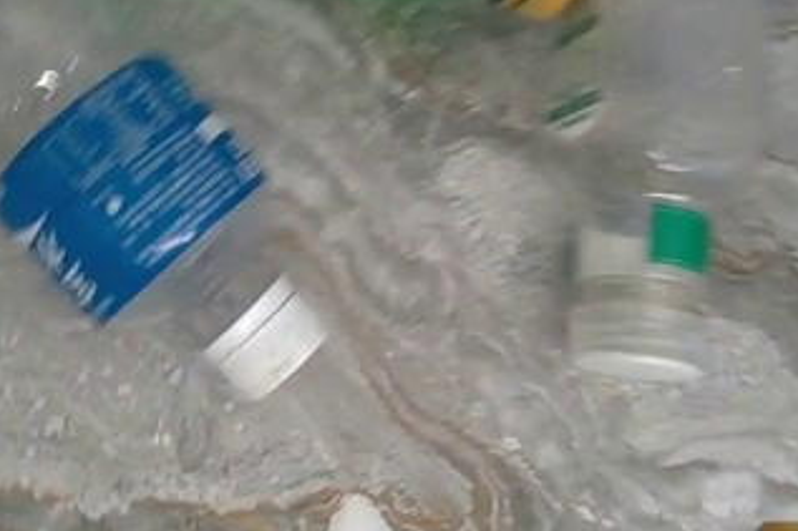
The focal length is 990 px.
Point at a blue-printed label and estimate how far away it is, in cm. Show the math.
Position in the image: (137, 172)
Endpoints: (38, 259), (207, 108)
Apparent span = sqrt((207 - 38)^2 + (259 - 108)^2) = 227 px
Actual span: about 5.8 cm
Distance = focal length * actual span / apparent span = 990 * 5.8 / 227 = 25.3 cm
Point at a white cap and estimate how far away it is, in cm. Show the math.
Position in the image: (265, 348)
Endpoints: (228, 382), (308, 305)
Apparent span = sqrt((308 - 228)^2 + (382 - 305)^2) = 111 px
Actual span: about 2.9 cm
Distance = focal length * actual span / apparent span = 990 * 2.9 / 111 = 25.9 cm
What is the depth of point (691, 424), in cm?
33.6
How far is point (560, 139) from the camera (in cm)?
34.7
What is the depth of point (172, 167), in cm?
24.5
